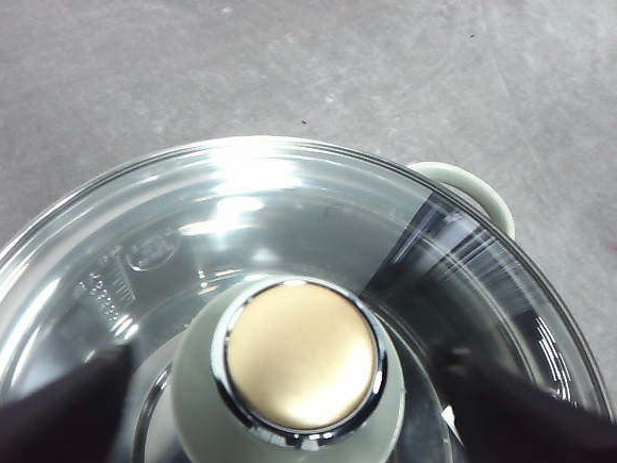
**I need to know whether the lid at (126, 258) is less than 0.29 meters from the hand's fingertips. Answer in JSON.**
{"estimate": true}

